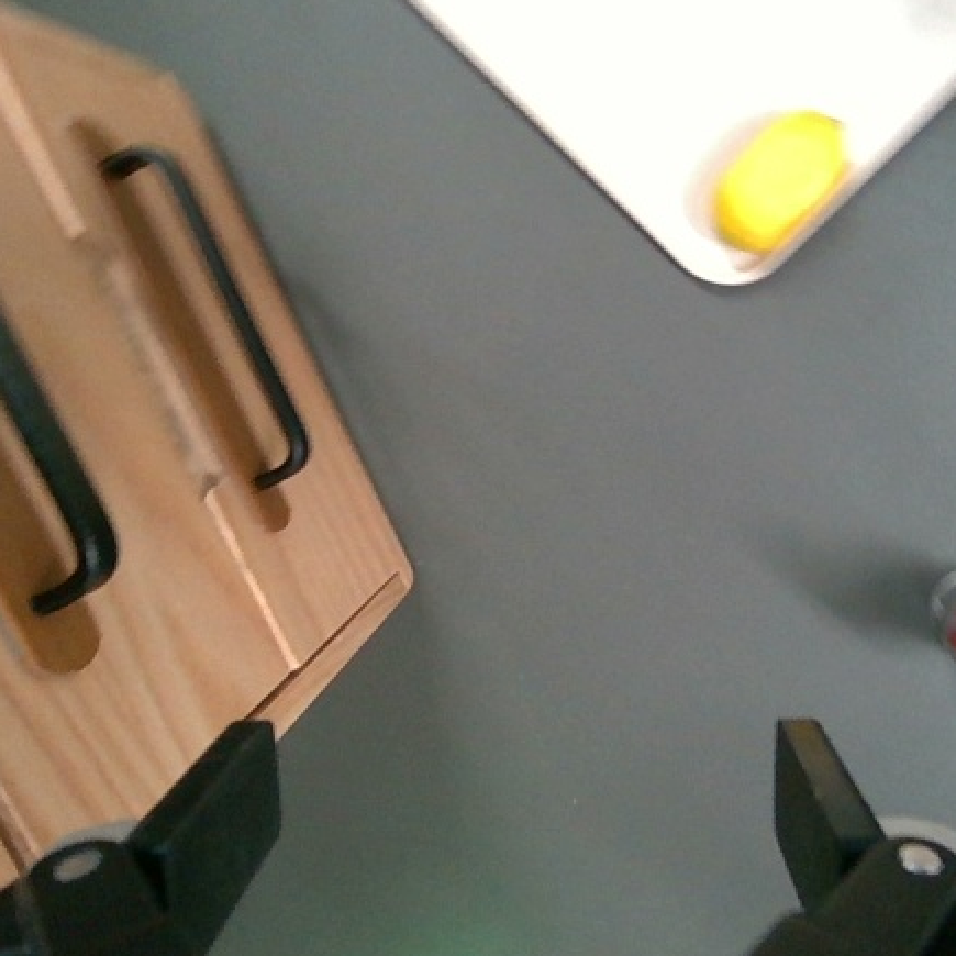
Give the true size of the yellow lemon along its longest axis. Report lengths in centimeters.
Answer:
Approx. 8.1 centimetres.
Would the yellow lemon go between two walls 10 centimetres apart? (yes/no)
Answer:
Yes.
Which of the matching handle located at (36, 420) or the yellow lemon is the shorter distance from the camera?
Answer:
The matching handle.
